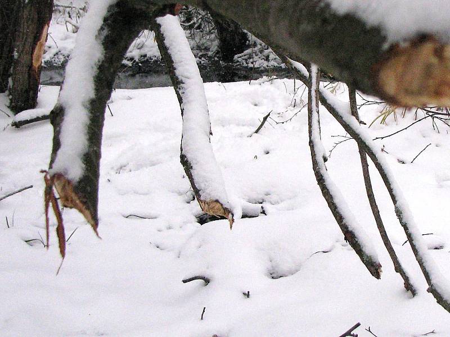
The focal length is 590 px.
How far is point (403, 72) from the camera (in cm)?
99.9
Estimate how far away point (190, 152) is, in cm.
168.4
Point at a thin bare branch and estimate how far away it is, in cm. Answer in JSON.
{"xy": [374, 202], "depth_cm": 191.2}
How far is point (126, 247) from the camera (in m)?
2.646
